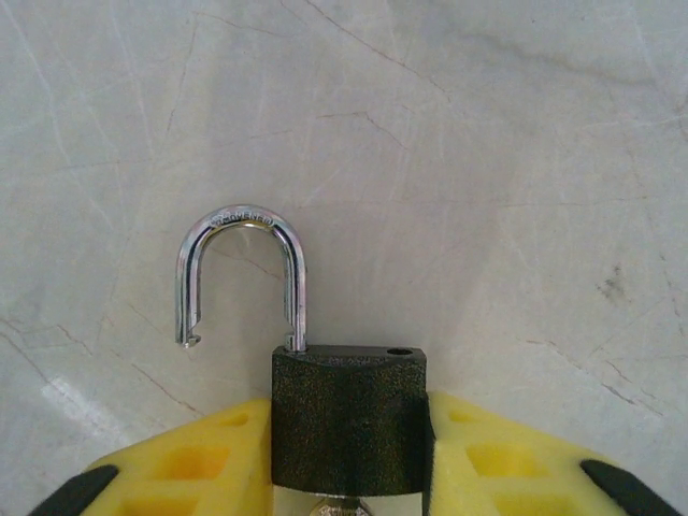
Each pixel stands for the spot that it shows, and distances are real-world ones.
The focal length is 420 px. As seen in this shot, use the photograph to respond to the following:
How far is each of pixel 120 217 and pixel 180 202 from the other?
1.3 cm

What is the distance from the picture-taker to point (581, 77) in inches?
3.95

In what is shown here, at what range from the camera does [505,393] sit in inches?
3.93

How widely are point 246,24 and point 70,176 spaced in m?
0.051

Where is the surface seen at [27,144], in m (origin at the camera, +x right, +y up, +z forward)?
(-0.067, 0.025, 0.089)

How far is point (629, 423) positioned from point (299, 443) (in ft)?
0.270

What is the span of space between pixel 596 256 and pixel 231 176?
0.088 metres

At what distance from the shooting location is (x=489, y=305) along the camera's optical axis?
0.325 ft

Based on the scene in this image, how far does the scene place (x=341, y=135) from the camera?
3.76 inches

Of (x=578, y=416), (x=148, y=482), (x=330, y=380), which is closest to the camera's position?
(x=148, y=482)

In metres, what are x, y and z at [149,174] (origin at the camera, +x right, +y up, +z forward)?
(-0.041, 0.019, 0.092)

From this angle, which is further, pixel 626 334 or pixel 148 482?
pixel 626 334

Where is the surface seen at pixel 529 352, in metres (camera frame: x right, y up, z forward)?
(0.045, -0.022, 0.100)

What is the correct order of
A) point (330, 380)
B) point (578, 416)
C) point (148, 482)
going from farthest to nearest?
point (578, 416)
point (330, 380)
point (148, 482)

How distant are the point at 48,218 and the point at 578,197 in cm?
12.1

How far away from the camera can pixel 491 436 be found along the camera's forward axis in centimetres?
6.9

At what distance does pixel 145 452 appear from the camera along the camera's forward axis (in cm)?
6.6

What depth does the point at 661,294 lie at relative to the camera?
10.3 centimetres

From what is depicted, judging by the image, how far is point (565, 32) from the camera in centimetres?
10.0

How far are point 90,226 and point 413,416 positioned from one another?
0.258 ft

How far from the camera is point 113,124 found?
3.58 inches

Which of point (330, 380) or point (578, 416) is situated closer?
point (330, 380)

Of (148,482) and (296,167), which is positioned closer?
(148,482)
